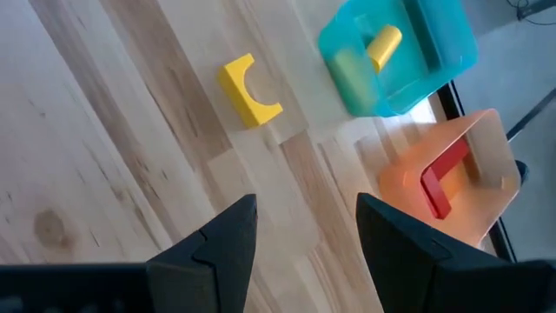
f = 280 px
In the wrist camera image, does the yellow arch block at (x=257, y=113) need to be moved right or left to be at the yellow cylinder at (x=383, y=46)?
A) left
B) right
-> B) right
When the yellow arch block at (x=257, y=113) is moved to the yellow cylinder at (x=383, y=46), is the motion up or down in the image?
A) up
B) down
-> A) up
